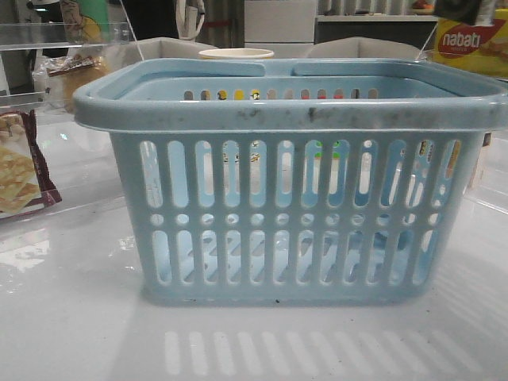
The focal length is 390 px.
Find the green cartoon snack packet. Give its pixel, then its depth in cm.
(85, 21), 58.7 cm
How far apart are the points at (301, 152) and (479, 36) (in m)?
0.476
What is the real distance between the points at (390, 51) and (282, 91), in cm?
81.3
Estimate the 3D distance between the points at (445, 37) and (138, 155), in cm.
56.4
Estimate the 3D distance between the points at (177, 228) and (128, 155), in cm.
6.5
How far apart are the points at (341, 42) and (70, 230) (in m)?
0.983
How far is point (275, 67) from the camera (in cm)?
44.7
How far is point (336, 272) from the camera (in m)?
0.319
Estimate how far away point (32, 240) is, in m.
0.439
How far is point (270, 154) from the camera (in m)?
0.272
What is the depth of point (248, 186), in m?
0.283
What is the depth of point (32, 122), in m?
0.488
